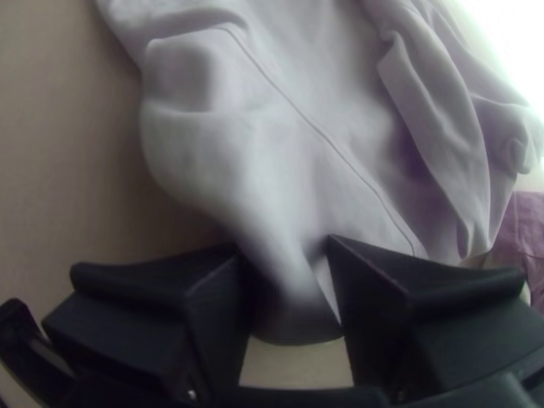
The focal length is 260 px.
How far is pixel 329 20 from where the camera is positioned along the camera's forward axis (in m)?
0.14

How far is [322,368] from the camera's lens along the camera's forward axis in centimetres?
13.2

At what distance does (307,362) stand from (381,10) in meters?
0.23

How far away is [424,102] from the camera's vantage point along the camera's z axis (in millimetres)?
123

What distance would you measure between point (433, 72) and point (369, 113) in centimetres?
5.4

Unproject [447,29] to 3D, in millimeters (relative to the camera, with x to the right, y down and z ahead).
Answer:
(138, -136, 136)

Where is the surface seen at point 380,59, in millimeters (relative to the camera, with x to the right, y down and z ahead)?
(70, -94, 139)

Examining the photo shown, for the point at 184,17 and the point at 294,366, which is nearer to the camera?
the point at 184,17

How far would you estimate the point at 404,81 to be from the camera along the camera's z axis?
0.13 meters

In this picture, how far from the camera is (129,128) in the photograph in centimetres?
11.7

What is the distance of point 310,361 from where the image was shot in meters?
0.13

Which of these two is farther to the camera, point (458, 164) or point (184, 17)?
point (458, 164)

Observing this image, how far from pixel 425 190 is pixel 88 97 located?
0.662 feet

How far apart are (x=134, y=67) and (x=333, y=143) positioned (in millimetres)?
120

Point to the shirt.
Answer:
[262,189]

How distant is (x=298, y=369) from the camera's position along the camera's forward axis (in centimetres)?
12.8

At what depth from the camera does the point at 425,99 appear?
12.2cm
